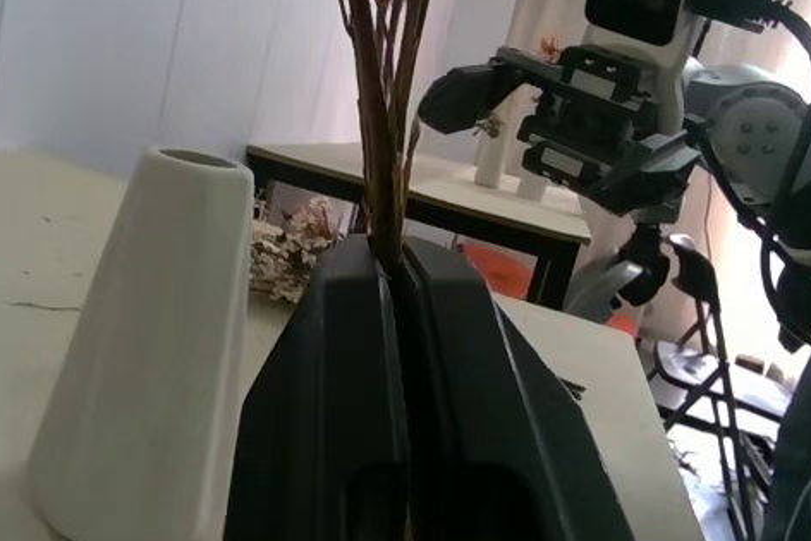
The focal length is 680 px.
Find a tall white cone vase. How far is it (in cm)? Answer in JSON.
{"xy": [128, 466], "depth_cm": 24.6}
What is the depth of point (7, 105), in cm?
87.2
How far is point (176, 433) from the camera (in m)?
0.25
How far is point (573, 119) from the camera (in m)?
0.30
